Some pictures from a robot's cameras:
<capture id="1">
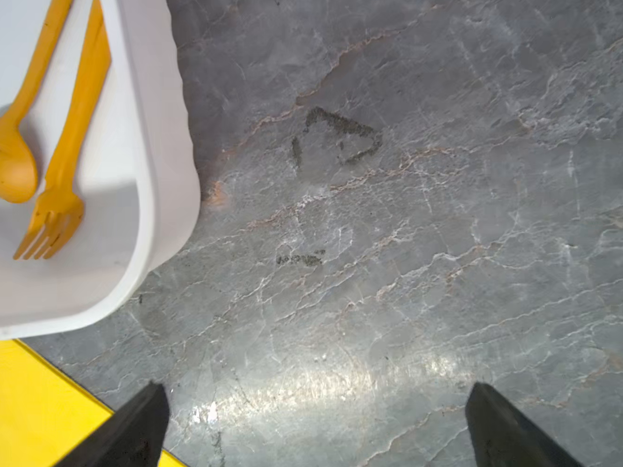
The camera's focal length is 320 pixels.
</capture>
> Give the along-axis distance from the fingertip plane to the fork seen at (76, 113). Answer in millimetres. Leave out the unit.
122
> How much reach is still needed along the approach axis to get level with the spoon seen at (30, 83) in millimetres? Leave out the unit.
130
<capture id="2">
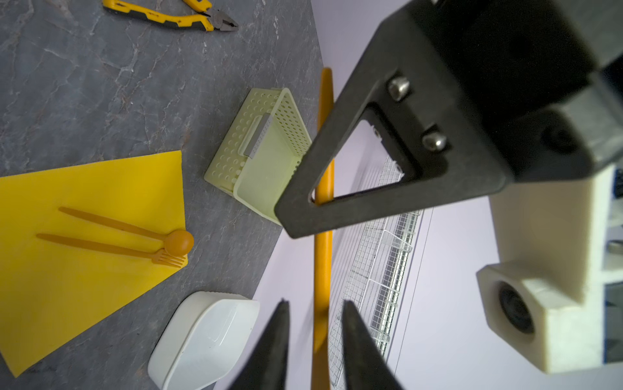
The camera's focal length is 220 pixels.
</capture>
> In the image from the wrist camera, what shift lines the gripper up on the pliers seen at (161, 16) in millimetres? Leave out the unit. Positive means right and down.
[-173, -139]
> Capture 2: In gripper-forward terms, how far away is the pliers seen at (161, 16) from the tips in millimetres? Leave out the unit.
246
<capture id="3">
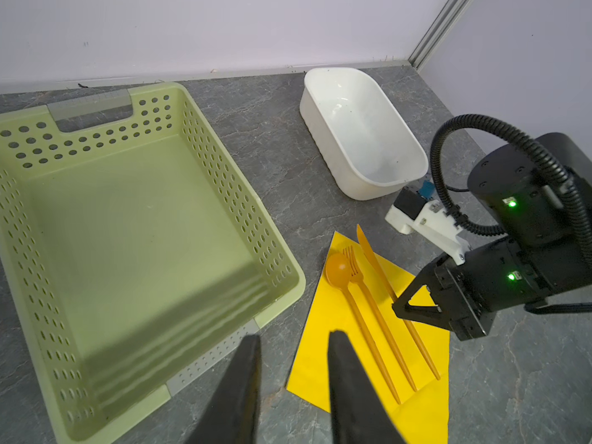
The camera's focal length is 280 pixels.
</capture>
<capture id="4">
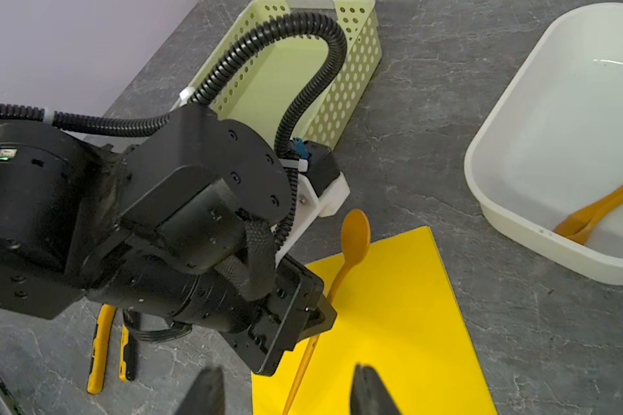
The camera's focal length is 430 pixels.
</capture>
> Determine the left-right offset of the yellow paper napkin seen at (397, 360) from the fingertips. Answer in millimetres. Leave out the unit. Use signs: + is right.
100
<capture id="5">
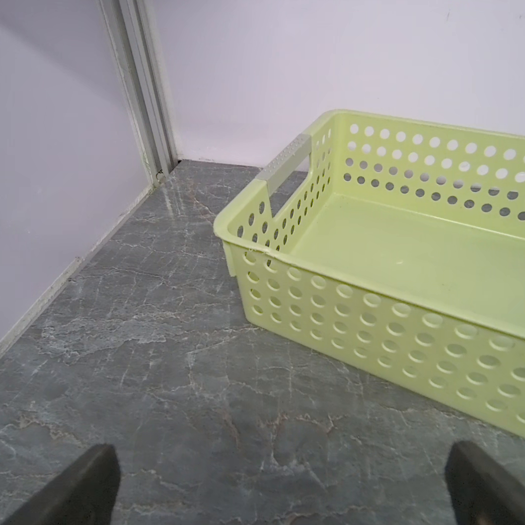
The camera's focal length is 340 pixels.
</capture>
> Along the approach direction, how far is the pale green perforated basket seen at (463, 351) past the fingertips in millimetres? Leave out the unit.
72
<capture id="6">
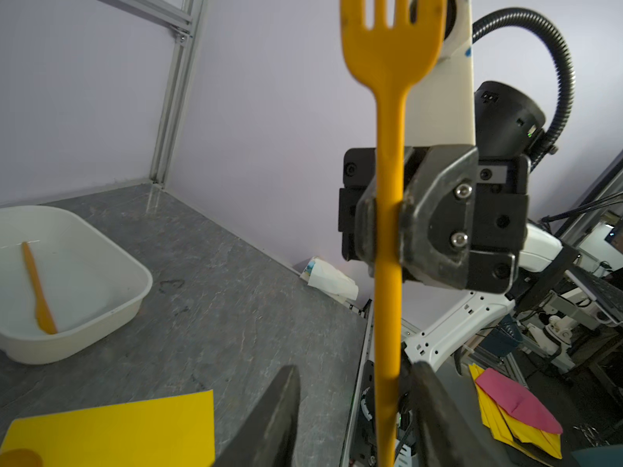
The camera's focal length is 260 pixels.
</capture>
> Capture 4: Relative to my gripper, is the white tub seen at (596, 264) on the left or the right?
right
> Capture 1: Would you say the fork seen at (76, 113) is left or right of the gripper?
left
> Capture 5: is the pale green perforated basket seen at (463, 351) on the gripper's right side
yes
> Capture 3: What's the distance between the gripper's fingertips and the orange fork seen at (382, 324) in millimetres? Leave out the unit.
326
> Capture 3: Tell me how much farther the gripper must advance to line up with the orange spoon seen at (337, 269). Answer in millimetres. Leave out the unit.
231
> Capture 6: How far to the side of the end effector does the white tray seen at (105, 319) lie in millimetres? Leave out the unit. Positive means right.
-328
